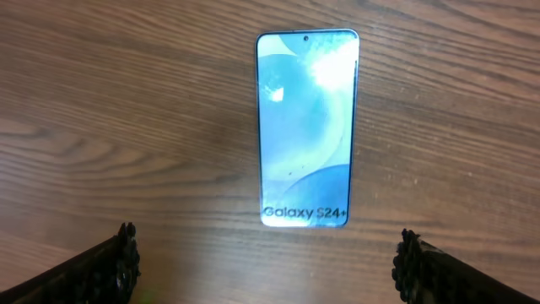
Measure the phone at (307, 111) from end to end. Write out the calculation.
Actual size ≈ 15.5 cm
Edge pixels: (307, 30), (307, 226)
Size in pixels = 226 - 30 = 196 px
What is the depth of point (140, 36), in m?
0.21
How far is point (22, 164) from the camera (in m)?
0.25
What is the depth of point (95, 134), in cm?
23.9
